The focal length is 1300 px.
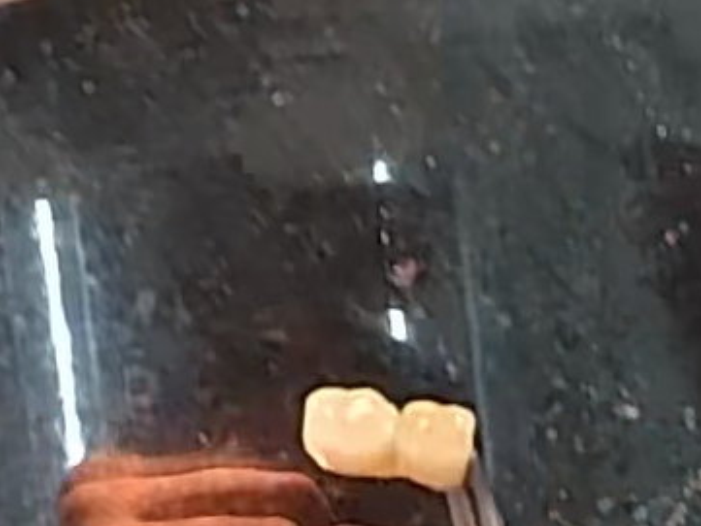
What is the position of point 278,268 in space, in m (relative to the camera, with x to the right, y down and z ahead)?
(-0.013, 0.001, 0.242)

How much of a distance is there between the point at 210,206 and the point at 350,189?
0.026m

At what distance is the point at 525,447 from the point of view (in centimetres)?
24.7

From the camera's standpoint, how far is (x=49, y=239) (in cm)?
23.8

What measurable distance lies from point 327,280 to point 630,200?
0.059 meters

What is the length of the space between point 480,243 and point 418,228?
0.040 feet

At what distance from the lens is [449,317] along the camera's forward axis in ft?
0.805

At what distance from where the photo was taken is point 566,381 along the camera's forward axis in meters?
0.248

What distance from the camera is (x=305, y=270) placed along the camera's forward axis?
0.242m

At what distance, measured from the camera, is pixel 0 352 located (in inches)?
9.34

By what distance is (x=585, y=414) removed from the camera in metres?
0.248

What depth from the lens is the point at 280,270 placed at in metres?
0.242

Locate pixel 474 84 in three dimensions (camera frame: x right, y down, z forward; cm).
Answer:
(2.3, -3.3, 24.5)

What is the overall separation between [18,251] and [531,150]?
0.315 feet

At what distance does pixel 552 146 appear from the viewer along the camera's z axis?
0.246 metres

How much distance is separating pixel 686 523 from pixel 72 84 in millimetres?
142

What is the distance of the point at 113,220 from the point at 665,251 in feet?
0.340

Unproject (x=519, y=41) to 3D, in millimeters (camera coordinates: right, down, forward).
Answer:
(31, -41, 246)
